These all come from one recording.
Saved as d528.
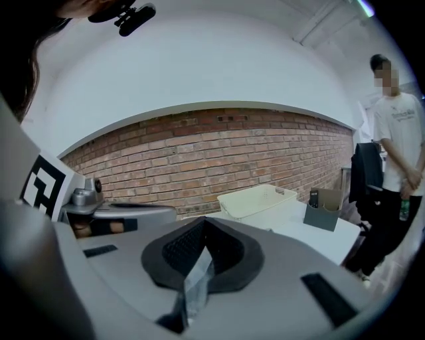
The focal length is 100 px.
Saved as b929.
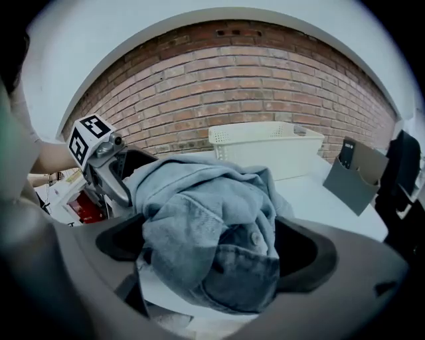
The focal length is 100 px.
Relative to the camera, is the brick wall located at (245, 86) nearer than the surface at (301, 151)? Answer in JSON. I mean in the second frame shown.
{"answer": false}
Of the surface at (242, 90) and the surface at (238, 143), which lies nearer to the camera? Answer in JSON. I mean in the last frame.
{"answer": "surface at (238, 143)"}
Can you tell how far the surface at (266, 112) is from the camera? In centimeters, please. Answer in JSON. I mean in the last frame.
{"answer_cm": 43}
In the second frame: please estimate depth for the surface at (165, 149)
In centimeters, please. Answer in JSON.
{"answer_cm": 60}
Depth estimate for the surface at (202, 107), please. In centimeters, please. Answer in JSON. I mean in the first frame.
{"answer_cm": 54}
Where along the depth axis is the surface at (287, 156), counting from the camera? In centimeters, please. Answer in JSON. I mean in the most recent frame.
{"answer_cm": 23}
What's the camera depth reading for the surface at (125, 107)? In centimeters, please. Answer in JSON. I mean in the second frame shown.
{"answer_cm": 46}
